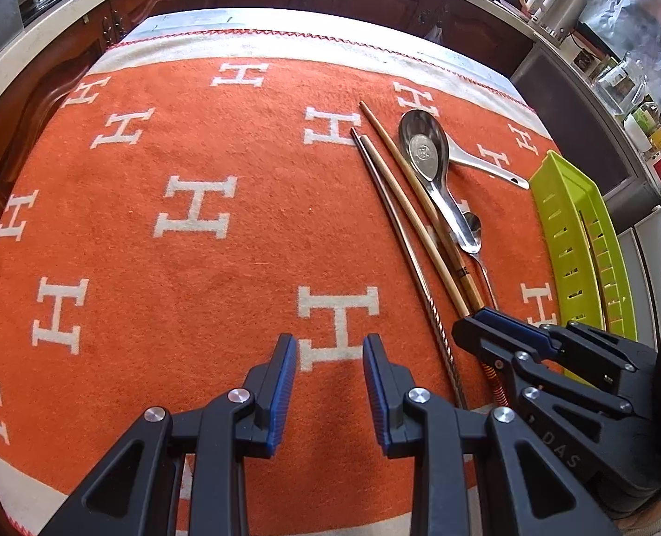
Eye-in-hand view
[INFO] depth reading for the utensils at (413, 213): 19 centimetres
